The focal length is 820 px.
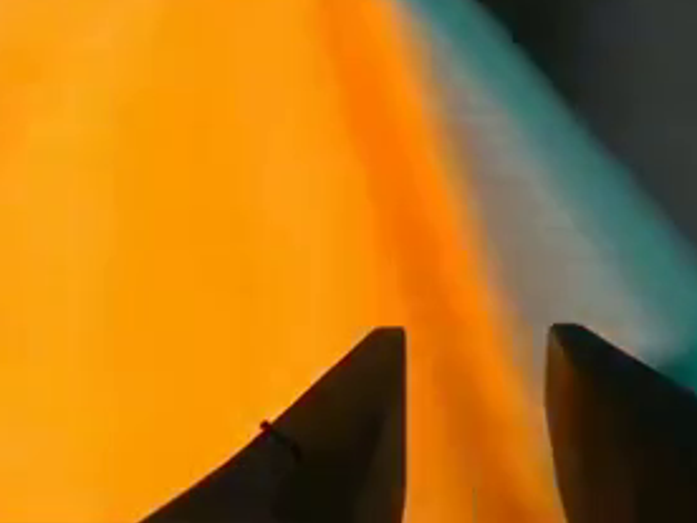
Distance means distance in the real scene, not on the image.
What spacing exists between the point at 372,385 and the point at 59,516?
122mm

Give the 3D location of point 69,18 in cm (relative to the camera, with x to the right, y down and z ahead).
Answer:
(-6.7, -5.9, 19.8)

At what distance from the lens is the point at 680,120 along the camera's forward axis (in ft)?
0.672

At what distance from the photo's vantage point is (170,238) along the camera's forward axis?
185 mm

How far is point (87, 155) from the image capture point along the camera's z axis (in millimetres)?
192

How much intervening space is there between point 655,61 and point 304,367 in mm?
122

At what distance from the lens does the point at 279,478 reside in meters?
0.066

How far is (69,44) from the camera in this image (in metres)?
0.197

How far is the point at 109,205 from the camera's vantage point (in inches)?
7.45

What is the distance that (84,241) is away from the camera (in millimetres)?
189

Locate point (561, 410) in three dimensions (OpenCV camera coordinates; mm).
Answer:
(25, 17, 95)

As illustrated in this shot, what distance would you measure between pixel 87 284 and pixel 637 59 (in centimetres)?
14.9

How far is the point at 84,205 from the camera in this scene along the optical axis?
0.191m

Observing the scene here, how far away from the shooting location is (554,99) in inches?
8.49

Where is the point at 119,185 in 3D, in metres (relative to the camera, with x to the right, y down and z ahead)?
(-0.052, -0.018, 0.190)

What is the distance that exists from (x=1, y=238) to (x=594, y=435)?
0.504ft
